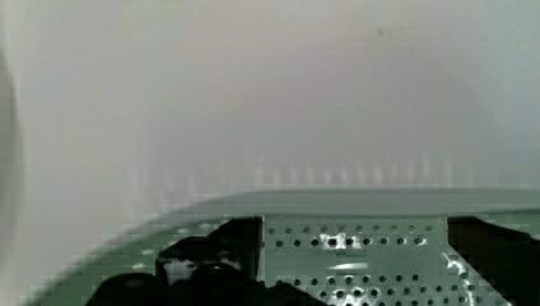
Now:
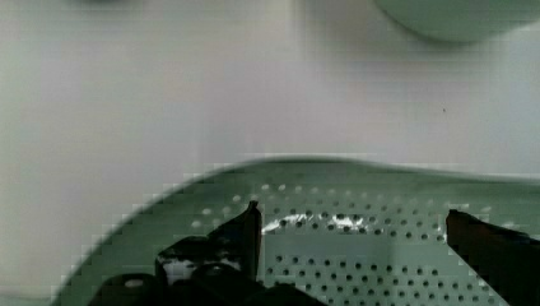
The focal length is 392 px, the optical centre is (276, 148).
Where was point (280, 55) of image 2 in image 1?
out of view
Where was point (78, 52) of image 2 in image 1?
out of view
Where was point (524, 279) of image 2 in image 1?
on the gripper
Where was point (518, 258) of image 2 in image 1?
on the gripper
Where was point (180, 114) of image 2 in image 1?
out of view
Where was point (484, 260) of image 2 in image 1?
on the gripper
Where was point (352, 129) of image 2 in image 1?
out of view
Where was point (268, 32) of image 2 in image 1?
out of view
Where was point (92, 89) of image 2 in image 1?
out of view
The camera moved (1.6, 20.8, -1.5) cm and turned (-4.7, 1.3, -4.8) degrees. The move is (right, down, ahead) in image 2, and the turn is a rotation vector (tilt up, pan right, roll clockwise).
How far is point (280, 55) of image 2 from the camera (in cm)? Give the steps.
In image 1: out of view, so can't triangulate
Estimated depth ~ 20.6 cm
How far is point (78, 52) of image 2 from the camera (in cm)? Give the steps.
In image 1: out of view, so can't triangulate
Estimated depth ~ 20.3 cm
